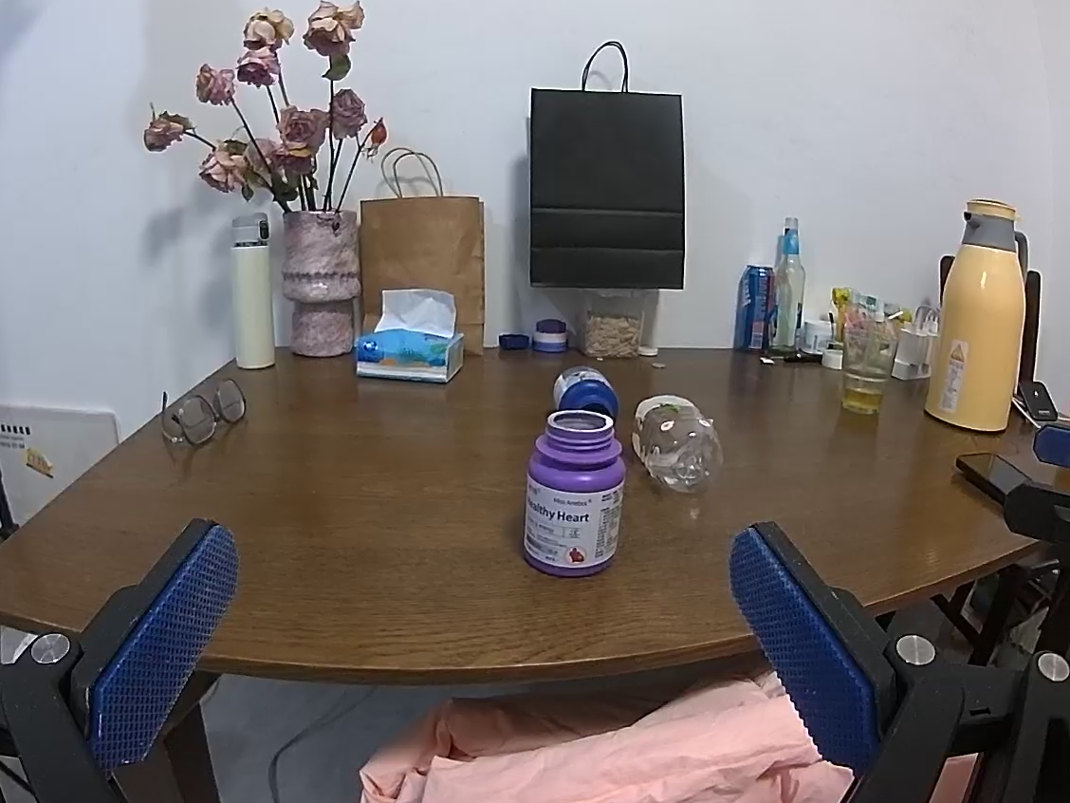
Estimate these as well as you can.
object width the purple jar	5.9 cm
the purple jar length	10.6 cm
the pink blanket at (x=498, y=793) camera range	26.4 cm
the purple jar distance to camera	34.5 cm
